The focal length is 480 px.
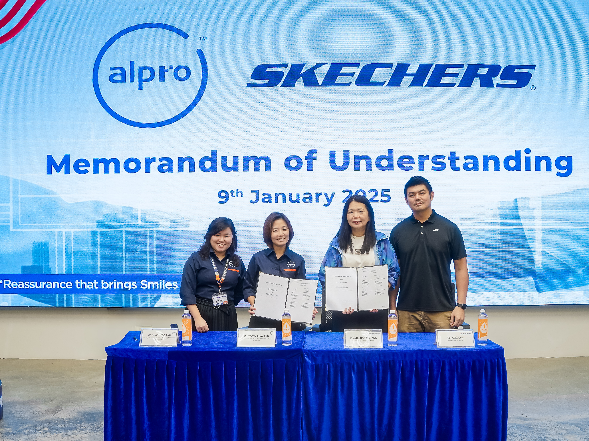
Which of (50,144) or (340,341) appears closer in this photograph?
(340,341)

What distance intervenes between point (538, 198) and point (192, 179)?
3250 mm

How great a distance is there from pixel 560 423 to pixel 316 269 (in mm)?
2283

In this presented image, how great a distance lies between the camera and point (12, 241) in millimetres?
4628

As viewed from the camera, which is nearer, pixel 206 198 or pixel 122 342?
pixel 122 342

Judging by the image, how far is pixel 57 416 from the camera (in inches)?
128

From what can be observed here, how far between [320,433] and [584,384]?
2593 mm

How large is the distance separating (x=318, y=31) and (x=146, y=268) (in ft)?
9.01

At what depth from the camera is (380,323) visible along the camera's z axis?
2.84 meters

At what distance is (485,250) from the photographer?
4.36 meters

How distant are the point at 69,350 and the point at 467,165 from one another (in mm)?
4206

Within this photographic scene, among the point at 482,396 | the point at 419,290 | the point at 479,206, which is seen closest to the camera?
the point at 482,396

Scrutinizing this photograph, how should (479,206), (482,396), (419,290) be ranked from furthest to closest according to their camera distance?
(479,206) > (419,290) > (482,396)

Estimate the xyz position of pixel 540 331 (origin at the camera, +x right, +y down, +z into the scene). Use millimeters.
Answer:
(2357, 1069, 4456)

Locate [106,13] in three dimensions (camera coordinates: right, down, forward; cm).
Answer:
(-177, -195, 458)

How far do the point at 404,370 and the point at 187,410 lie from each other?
1093mm

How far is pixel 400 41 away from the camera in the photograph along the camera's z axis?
4430 millimetres

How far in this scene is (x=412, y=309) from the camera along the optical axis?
312 centimetres

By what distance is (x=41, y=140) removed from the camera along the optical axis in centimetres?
463

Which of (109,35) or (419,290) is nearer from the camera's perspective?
(419,290)

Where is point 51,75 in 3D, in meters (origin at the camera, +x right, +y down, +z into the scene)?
(-2.31, -1.39, 4.64)

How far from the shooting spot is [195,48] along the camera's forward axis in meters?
4.52

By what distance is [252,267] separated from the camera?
119 inches
